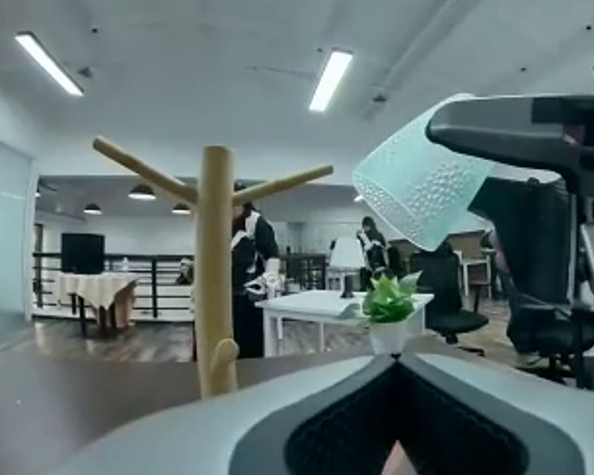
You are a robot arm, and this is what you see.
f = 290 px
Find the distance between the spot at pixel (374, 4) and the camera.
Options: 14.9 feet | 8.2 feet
8.2 feet

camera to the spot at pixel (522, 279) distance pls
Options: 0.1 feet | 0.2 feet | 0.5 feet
0.5 feet

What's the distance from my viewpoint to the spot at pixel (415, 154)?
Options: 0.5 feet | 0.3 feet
0.5 feet

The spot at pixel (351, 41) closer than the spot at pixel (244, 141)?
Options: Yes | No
Yes

